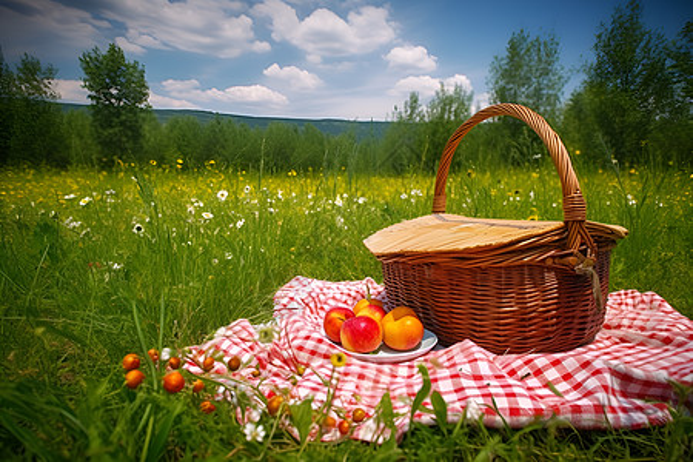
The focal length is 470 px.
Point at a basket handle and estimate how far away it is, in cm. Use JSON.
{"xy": [558, 160], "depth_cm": 70.2}
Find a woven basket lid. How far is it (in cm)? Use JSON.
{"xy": [465, 233], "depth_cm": 77.8}
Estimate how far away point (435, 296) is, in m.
0.809
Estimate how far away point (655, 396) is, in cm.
61.7
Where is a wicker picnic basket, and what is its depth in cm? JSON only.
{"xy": [502, 265], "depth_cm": 69.0}
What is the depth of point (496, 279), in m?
0.719
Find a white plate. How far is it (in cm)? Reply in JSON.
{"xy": [393, 353], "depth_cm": 75.7}
